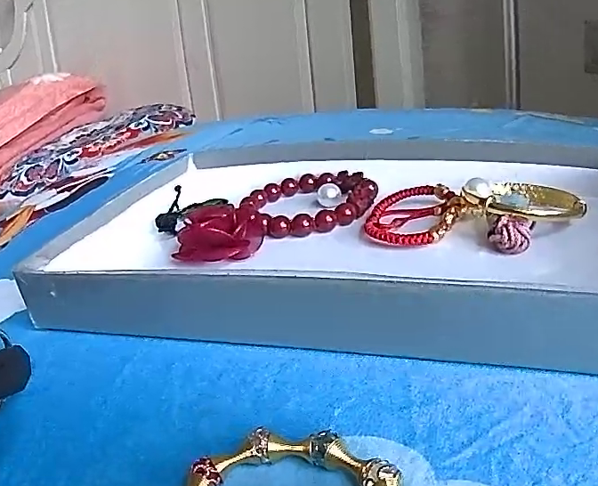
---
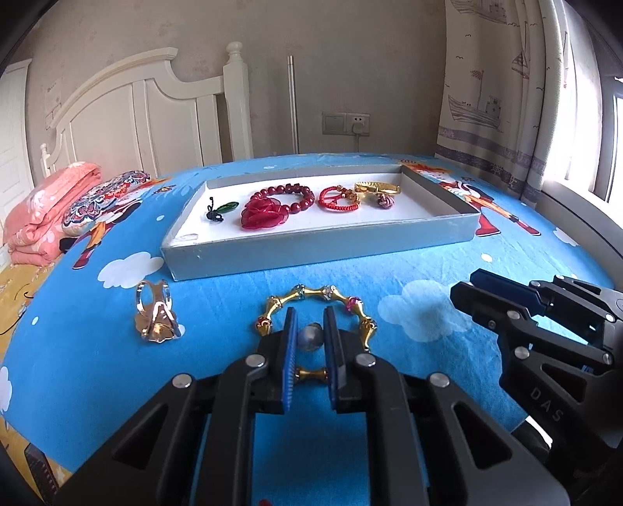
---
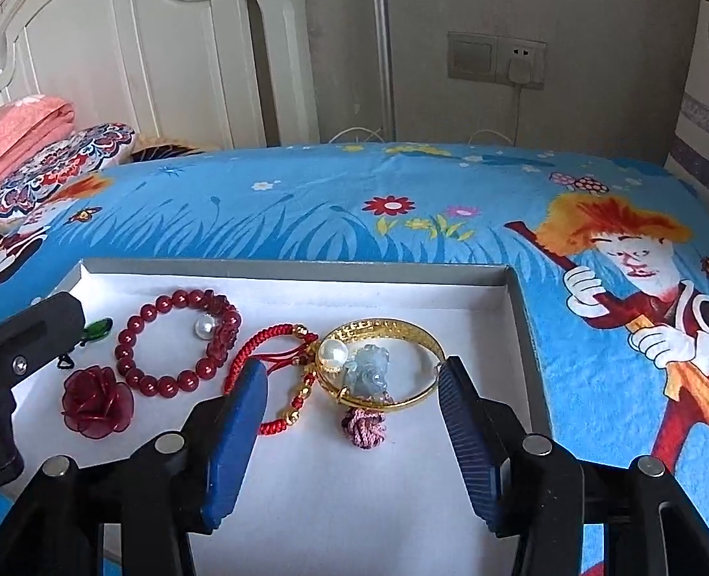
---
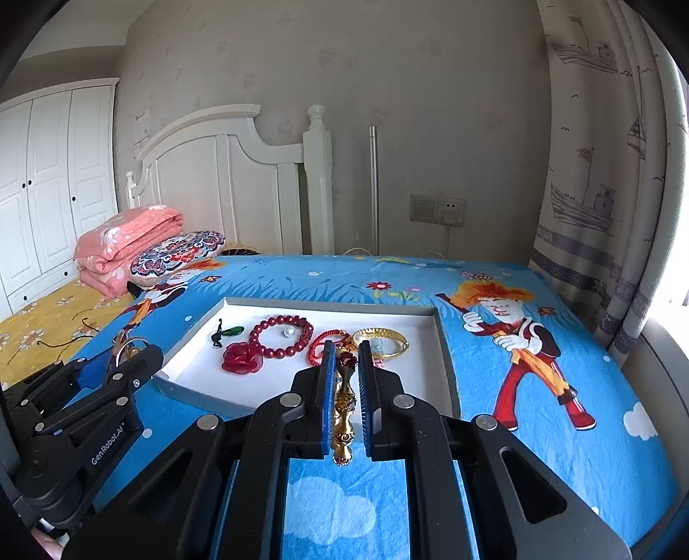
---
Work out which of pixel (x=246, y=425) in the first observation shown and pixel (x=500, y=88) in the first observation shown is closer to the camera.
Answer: pixel (x=246, y=425) in the first observation shown
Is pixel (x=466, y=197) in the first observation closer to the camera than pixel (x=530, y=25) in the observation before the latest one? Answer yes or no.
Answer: Yes.
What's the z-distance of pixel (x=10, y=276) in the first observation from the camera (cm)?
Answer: 34.5
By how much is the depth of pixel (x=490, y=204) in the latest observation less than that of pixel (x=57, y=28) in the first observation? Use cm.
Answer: 65.5
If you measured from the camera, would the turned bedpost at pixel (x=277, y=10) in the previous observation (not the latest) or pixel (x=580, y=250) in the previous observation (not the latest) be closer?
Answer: pixel (x=580, y=250) in the previous observation (not the latest)
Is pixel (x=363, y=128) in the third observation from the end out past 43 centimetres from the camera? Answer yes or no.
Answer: Yes.
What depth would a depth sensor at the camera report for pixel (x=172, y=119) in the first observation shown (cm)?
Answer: 91.1
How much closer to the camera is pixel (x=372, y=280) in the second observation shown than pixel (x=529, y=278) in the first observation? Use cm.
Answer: 4.0
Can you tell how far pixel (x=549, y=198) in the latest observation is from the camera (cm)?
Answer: 44.8
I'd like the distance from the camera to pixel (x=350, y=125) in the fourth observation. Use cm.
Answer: 76.4
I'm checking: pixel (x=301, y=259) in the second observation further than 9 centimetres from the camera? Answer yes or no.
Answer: Yes.
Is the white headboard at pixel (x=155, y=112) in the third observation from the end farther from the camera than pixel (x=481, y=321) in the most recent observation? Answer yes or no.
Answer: Yes.
